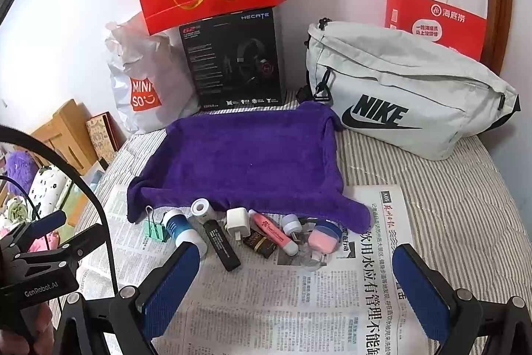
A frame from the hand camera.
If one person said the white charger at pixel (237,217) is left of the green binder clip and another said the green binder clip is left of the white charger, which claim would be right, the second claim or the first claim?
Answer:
the second claim
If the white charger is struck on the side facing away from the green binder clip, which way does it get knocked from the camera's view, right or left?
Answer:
left
